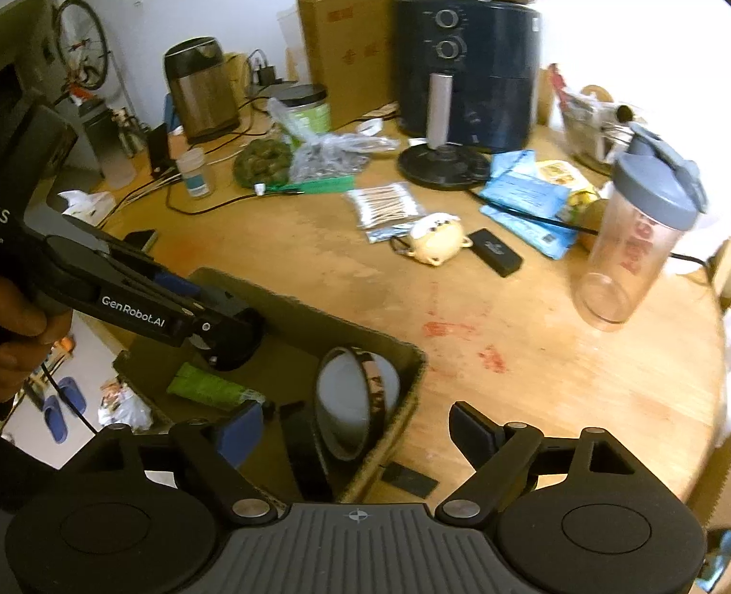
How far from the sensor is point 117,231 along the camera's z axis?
0.553 metres

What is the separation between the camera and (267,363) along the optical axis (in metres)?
0.331

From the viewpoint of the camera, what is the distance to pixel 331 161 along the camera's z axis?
56.3cm

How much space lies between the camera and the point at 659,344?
31.2 cm

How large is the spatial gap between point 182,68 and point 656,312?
1010 millimetres

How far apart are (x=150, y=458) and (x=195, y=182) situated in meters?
0.587

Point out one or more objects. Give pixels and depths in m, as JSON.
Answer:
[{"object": "green tube", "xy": [208, 386], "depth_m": 0.297}, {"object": "black tape roll", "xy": [305, 457], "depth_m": 0.215}, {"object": "kettle", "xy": [197, 90], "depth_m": 0.695}, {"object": "air fryer", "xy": [466, 67], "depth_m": 0.487}, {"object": "box", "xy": [411, 368], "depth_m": 0.254}, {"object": "white lid", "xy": [353, 398], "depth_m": 0.231}]

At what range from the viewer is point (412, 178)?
0.532 meters

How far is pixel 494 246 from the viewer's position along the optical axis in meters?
0.407

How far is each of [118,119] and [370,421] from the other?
216.1cm

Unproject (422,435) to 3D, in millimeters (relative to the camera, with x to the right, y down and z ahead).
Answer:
(48, 116, 282)

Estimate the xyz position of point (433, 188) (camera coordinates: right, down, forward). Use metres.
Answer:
(0.103, -0.166, 0.522)

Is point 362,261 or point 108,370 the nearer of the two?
point 362,261

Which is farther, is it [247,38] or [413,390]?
[247,38]

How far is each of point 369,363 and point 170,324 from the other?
0.130 m

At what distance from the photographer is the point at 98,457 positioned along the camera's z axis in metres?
0.061

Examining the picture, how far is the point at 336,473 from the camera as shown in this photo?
0.247 m

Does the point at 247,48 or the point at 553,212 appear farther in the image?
the point at 247,48
